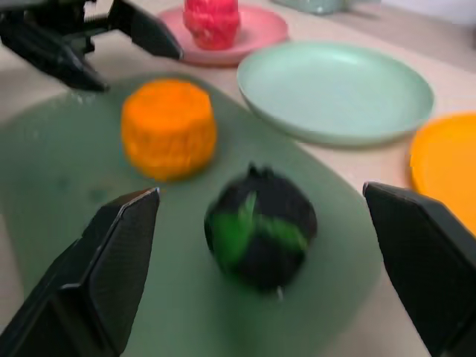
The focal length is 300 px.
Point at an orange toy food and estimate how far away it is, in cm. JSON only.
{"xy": [169, 126], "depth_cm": 18.7}
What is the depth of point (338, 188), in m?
0.218
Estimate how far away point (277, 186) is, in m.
0.146
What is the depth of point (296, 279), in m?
0.166
